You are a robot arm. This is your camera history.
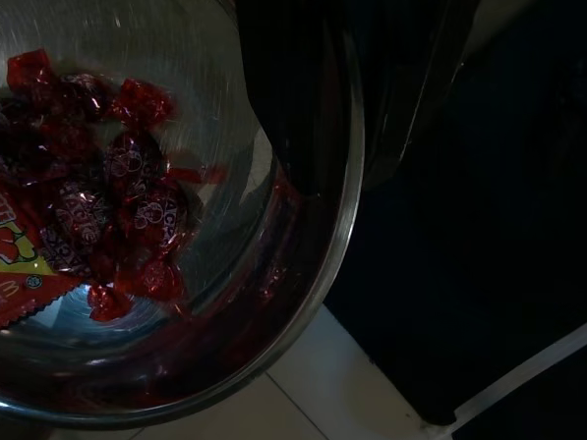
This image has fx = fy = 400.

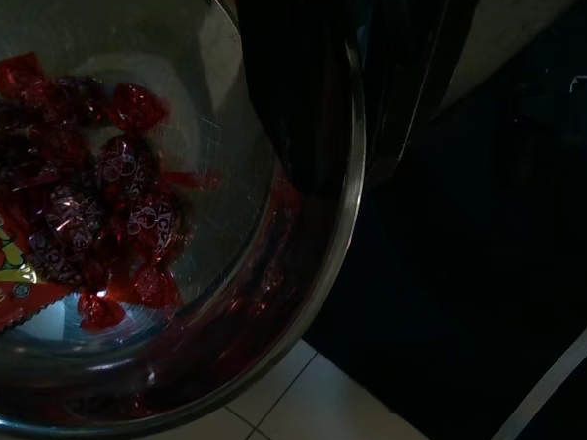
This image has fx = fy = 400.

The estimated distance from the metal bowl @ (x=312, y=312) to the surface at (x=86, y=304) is 8.9 centimetres.
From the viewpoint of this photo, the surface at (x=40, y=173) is 13.0 centimetres away.
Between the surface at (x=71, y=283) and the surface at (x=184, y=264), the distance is 3.8 centimetres.
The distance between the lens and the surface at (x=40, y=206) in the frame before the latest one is 14.0 centimetres.
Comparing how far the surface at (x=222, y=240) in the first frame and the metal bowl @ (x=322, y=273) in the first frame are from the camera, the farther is the surface at (x=222, y=240) in the first frame.
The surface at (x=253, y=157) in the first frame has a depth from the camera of 13.0 centimetres.
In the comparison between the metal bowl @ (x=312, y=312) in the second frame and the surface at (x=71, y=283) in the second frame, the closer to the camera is the metal bowl @ (x=312, y=312) in the second frame.
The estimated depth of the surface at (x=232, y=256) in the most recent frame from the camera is 13.1 centimetres.
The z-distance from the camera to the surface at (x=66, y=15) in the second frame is 12.7 centimetres.
